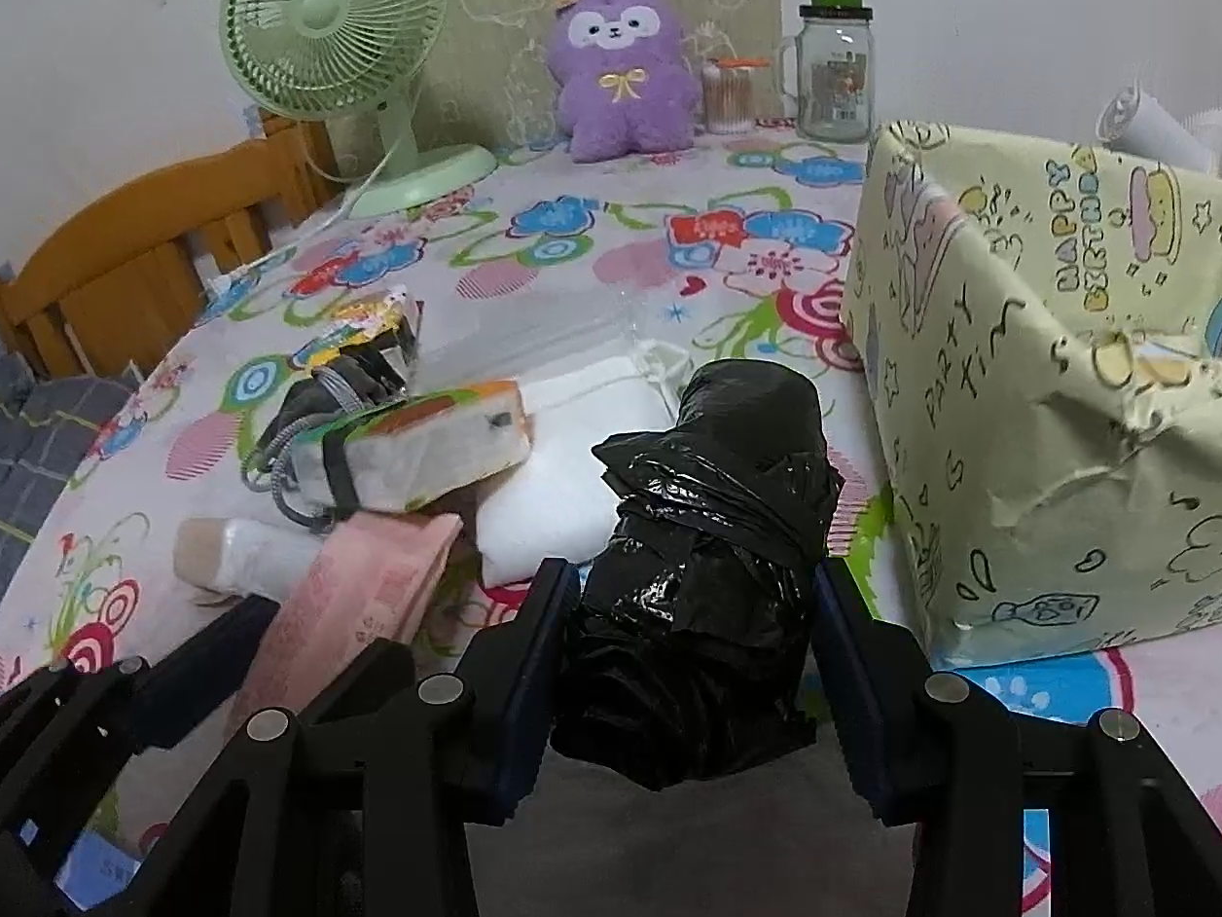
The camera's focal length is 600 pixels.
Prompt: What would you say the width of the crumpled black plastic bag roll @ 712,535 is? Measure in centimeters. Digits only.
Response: 4.1

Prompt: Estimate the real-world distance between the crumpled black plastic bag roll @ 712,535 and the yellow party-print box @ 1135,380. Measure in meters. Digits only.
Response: 0.076

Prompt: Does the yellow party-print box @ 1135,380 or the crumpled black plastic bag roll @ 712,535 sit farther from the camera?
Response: crumpled black plastic bag roll

